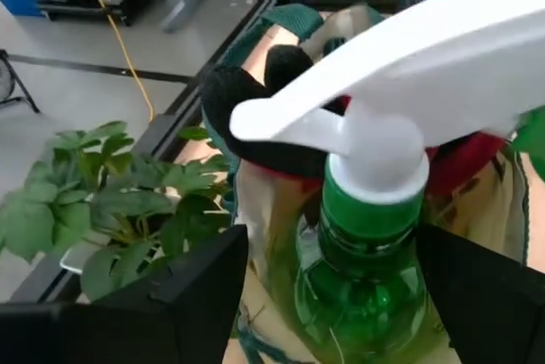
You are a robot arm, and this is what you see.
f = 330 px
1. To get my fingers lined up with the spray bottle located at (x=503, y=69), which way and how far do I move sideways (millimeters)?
right 28 mm
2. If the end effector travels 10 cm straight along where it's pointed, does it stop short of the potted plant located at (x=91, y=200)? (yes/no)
no
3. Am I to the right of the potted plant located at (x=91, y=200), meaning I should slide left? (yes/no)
yes
